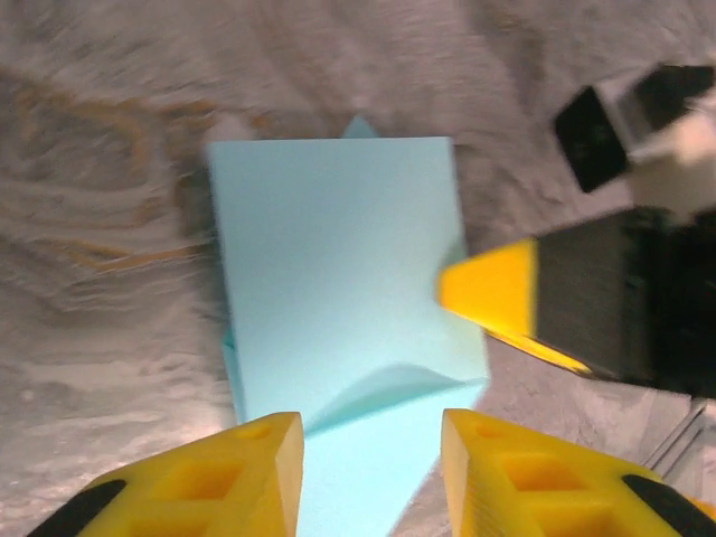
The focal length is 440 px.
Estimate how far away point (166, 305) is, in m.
0.131
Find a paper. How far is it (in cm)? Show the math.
Location: (337, 281)
Endpoints: (223, 352), (451, 314)
Size in the image = sqrt((451 - 223)^2 + (352 - 314)^2) = 231 px
True size: about 8.6 cm
Depth = focal length * true size / size in the image = 440 * 8.6 / 231 = 16.4 cm
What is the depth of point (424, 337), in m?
0.166
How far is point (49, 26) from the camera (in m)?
0.108
